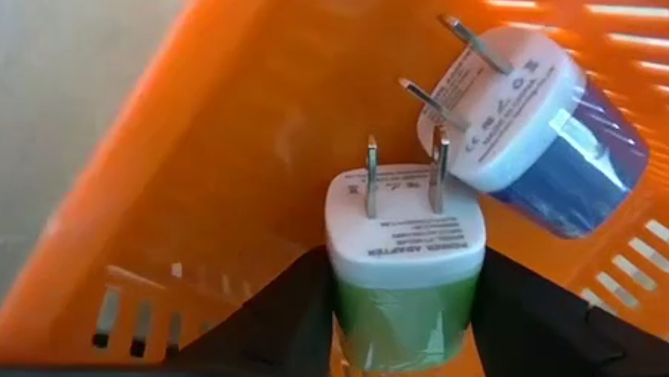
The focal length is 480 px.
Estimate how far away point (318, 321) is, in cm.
7.9
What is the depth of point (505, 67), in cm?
8.3
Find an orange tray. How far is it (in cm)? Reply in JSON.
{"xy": [269, 130], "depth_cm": 9.6}
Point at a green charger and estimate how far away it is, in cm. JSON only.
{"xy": [403, 280], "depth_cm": 8.0}
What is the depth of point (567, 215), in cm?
8.7
